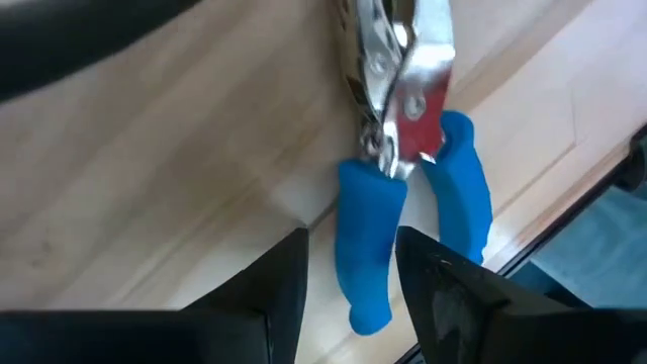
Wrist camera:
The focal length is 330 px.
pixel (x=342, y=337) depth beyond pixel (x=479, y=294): 0.113 metres.
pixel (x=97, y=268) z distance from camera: 0.089 metres.
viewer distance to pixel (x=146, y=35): 0.065 metres.
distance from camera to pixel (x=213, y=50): 0.071 metres.
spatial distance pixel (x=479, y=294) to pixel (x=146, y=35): 0.083 metres.
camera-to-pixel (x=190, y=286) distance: 0.108 metres.
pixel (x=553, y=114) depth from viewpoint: 0.142 metres.
